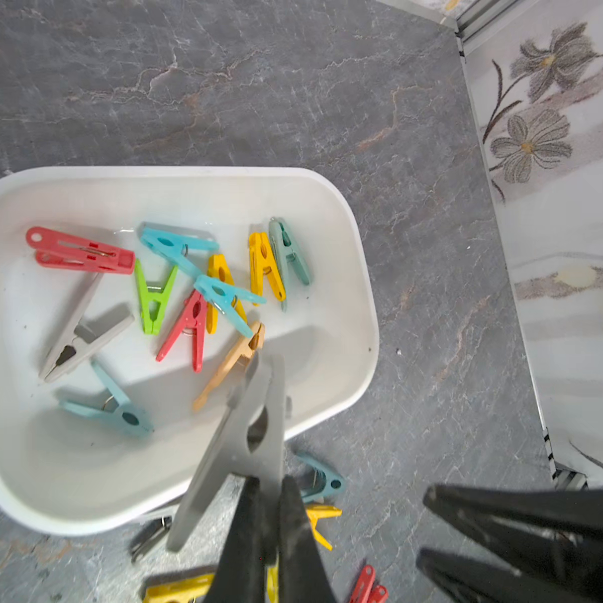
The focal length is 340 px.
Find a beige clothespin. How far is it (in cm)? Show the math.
Location: (235, 357)
Edges: (193, 410), (264, 327)
Apparent span = √((264 - 193)² + (410 - 327)²) = 109 px
Real span ≈ 7.7 cm
Distance = focal length · real span / apparent span = 340 · 7.7 / 109 = 24.0 cm
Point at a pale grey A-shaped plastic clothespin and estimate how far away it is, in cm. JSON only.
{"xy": [78, 344], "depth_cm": 20.0}
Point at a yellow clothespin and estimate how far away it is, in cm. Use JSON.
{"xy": [259, 243], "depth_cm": 27.1}
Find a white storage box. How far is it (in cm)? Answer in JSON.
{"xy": [68, 476], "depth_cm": 18.8}
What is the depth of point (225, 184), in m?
0.215
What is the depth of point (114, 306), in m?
0.222
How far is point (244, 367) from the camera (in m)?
0.261
